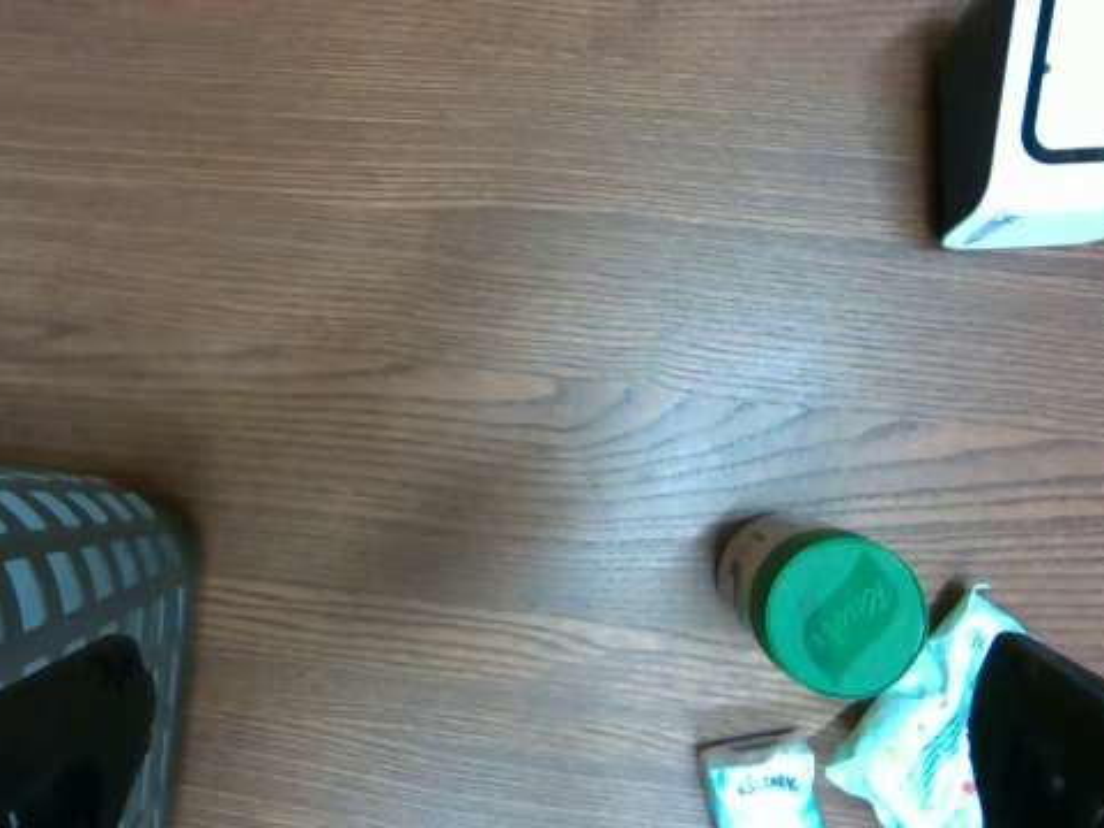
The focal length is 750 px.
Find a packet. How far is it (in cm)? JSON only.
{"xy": [755, 767], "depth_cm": 35.3}
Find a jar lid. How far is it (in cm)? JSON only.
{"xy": [842, 610], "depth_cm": 29.7}
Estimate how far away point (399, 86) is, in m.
0.394
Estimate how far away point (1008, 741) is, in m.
0.081
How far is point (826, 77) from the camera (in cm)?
38.5
